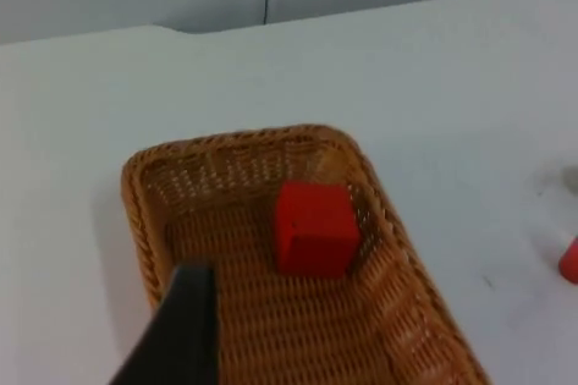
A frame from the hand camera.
the cube_width (centimeters):
6.7
depth of the cube (centimeters):
52.9
camera range to the basket (centimeters):
56.5
